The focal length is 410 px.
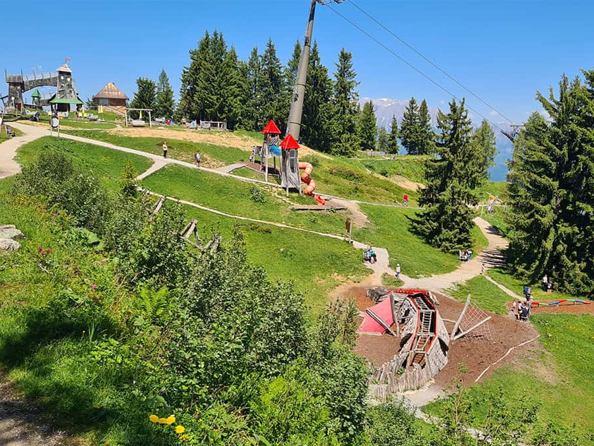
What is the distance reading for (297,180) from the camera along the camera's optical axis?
38291 millimetres

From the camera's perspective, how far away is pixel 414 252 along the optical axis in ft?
116

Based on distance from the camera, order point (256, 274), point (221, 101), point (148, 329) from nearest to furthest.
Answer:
point (148, 329)
point (256, 274)
point (221, 101)

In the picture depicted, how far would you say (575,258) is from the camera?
3305cm

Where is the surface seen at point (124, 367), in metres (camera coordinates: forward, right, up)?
(7.06, -3.02, -2.51)

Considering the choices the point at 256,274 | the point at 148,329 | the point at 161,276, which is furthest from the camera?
the point at 256,274

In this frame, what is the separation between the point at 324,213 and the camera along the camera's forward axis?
121 ft

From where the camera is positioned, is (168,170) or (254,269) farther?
(168,170)

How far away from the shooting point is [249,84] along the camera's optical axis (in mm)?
76442

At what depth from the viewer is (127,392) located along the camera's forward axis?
21.0 feet

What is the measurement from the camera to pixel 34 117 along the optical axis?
1996 inches

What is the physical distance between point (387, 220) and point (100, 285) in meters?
34.0

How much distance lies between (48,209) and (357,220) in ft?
89.8

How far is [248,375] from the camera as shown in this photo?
8.22 meters

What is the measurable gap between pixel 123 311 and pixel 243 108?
64.9 m

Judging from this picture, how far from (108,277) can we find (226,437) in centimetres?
554

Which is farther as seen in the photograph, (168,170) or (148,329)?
(168,170)

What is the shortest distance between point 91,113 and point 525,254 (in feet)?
214

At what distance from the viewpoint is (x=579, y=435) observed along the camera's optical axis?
14977 millimetres

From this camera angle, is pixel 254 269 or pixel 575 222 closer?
pixel 254 269

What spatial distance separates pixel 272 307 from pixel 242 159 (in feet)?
124

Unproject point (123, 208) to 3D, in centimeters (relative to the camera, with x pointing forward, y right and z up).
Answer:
(1494, -642, 54)

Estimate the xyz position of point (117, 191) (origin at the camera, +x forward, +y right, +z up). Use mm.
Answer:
(23898, -10660, 1879)
